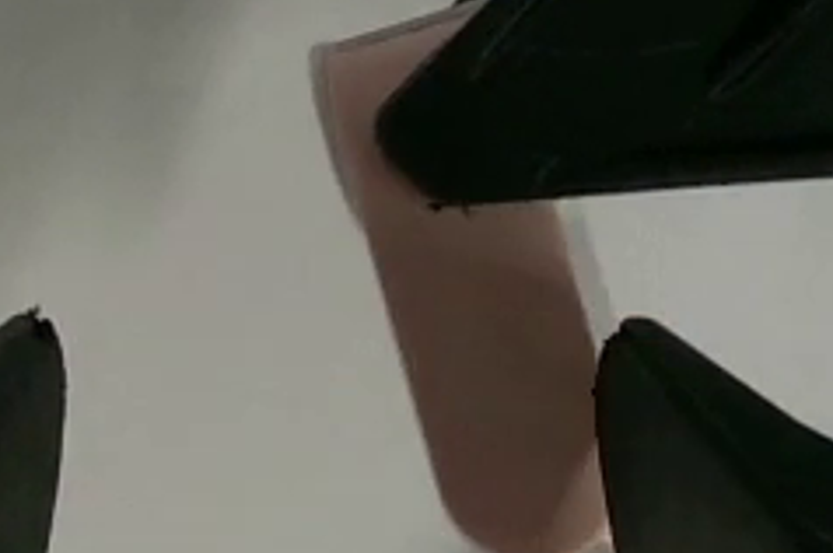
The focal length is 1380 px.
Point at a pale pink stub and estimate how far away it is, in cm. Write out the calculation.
Pixel: (481, 281)
Endpoints: (390, 317), (570, 260)
Size in the image = sqrt((570 - 390)^2 + (317 - 260)^2) = 189 px
Physical size ≈ 2.1 cm
Depth = focal length * physical size / size in the image = 1380 * 2.1 / 189 = 15.3 cm
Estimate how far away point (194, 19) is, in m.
0.290
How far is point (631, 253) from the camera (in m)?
0.371
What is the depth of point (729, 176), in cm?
14.7
